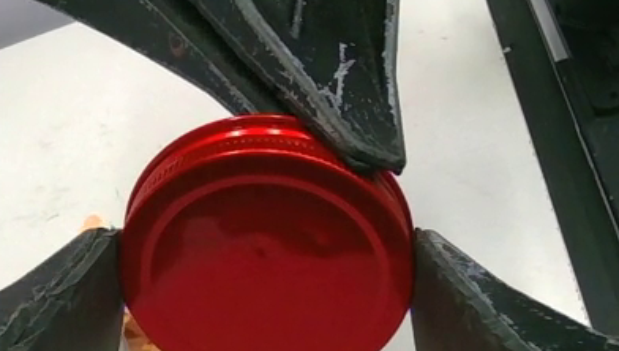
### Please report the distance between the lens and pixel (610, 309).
Roughly 414 millimeters.

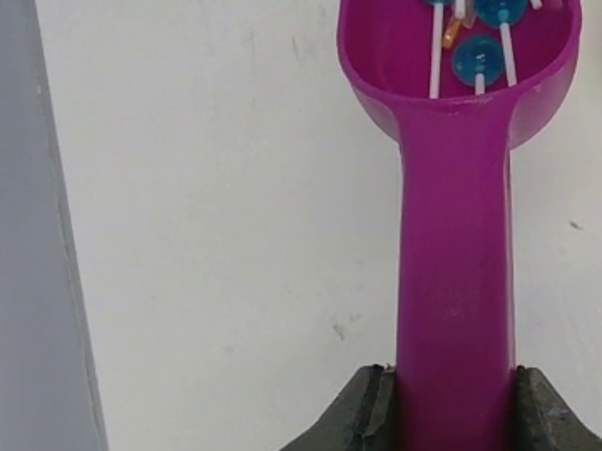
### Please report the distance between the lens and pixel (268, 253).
Roughly 419 millimeters.

